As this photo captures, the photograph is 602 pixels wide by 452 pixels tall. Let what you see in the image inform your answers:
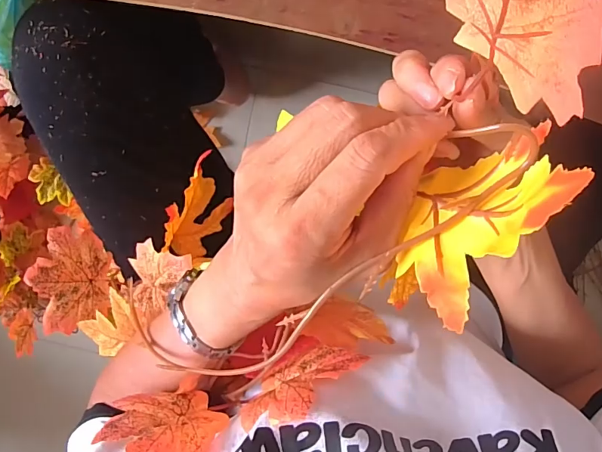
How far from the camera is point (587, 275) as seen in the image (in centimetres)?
91.8

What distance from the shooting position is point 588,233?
1.392 ft

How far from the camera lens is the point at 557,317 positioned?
294 mm

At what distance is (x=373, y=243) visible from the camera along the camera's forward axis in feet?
0.647

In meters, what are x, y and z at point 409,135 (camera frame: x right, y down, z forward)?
(0.040, -0.033, 0.167)

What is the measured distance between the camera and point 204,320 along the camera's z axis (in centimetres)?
25.2

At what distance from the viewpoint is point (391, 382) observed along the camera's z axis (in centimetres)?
25.0

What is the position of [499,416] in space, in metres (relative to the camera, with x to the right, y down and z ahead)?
(0.107, 0.107, 0.225)

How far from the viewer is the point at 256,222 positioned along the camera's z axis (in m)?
0.176

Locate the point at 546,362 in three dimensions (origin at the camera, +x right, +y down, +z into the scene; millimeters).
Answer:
(189, 110, 317)

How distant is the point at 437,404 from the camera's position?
0.789ft

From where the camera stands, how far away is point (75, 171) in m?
0.328
